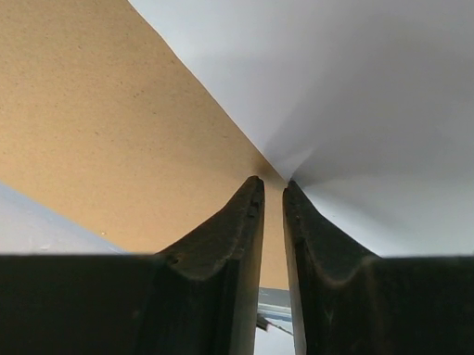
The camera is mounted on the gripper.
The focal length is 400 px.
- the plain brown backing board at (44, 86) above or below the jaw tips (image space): above
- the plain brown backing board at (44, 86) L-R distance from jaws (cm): left: 7.8
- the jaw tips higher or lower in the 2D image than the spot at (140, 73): lower
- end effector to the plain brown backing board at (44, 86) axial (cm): 1.9
